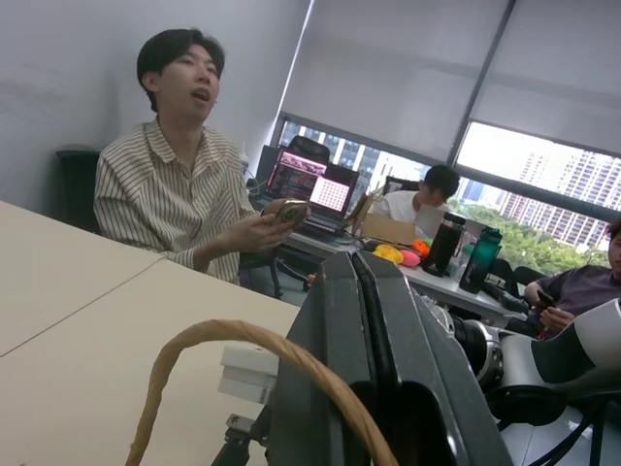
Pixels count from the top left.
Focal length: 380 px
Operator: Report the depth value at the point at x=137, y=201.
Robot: 967 mm.
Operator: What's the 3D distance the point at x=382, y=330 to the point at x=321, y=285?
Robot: 16 mm.
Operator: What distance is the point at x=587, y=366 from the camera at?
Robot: 320 mm.
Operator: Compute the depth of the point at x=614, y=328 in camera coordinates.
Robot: 309 mm.
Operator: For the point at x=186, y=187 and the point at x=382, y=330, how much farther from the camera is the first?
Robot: 973 mm.
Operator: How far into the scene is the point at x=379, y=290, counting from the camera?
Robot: 74 mm.
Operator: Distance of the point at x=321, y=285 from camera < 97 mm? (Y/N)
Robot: Y.
